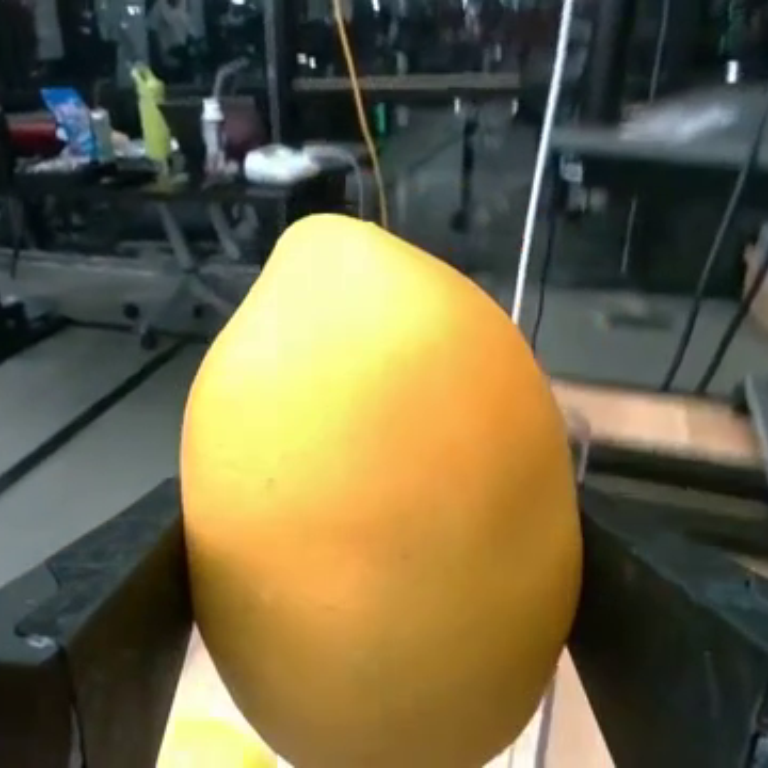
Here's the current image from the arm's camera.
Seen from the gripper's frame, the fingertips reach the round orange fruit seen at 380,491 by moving 3 mm to the left, 18 mm up and 27 mm back.
